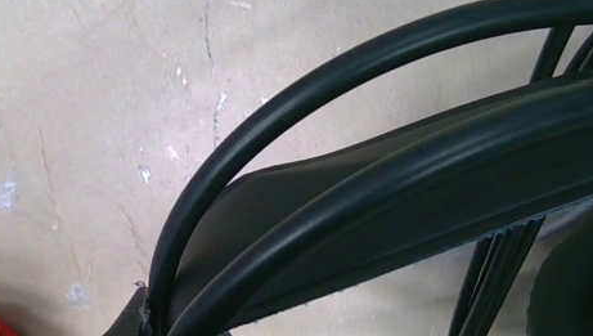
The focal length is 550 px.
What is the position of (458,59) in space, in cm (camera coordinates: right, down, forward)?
(6.4, -4.3, 24.1)

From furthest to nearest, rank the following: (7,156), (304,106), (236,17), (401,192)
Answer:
(7,156), (236,17), (304,106), (401,192)

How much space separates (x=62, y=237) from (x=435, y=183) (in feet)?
0.83

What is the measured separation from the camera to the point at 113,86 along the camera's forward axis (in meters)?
0.27

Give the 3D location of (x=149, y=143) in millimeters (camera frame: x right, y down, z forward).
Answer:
(-73, -12, 269)

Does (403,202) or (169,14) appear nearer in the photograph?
(403,202)

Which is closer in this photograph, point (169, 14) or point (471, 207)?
point (471, 207)

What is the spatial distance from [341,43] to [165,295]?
16.0 cm

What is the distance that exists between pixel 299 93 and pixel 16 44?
0.743ft

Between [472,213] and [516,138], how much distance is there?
17mm

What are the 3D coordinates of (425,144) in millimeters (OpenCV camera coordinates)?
(19, -3, 86)

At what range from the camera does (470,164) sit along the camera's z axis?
85 mm

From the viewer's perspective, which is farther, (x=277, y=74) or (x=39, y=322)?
(x=39, y=322)

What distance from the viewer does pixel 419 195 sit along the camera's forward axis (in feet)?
0.29

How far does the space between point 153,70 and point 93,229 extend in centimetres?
9.2

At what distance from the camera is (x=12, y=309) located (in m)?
0.30

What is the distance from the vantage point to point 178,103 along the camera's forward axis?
26.4 cm

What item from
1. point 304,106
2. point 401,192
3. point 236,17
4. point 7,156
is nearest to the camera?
point 401,192

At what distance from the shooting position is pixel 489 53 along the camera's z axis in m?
0.24

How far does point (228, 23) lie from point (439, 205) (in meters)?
0.18

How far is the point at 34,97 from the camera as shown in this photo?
0.28 m

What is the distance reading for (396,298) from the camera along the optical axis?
0.861 feet

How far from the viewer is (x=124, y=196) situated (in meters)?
0.28
